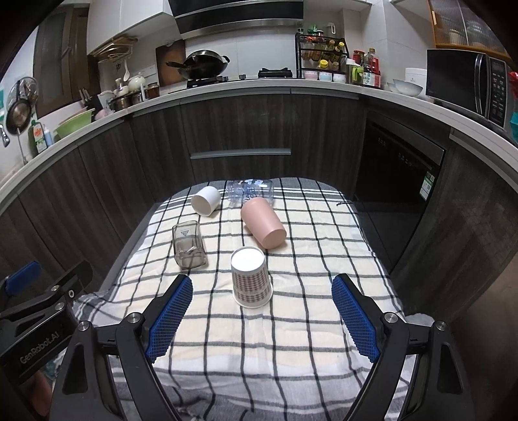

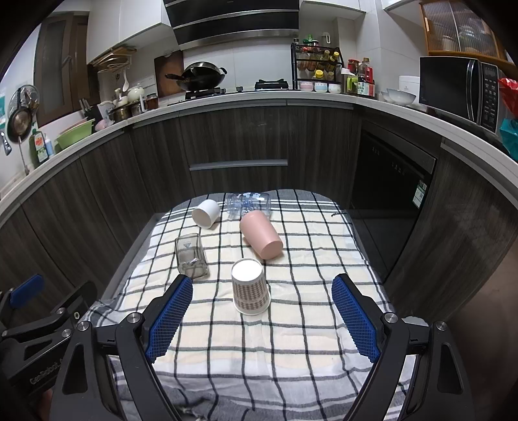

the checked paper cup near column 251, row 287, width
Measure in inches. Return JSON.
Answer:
{"answer_in": 2.4}
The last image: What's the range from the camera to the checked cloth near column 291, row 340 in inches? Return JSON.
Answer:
{"answer_in": 11.7}
